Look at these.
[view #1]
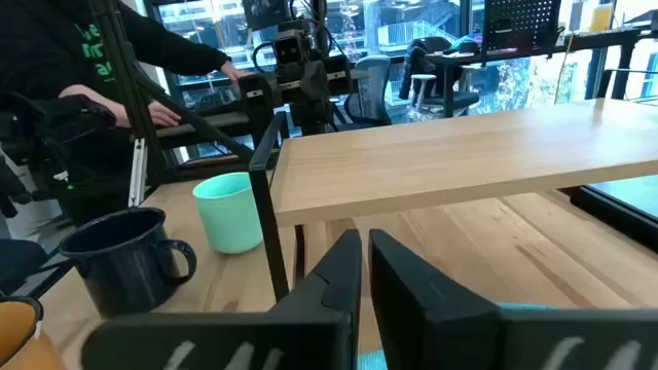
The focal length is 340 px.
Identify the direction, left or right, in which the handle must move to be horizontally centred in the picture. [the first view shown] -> Right.
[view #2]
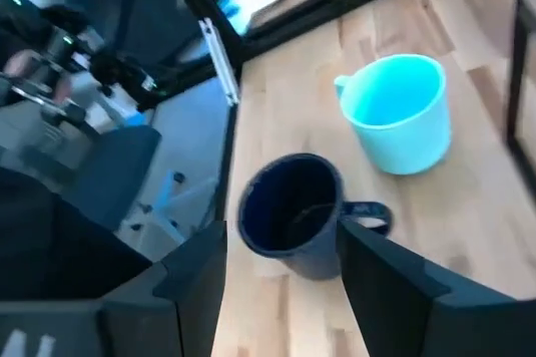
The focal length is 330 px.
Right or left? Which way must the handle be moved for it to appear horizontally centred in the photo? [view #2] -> Left.
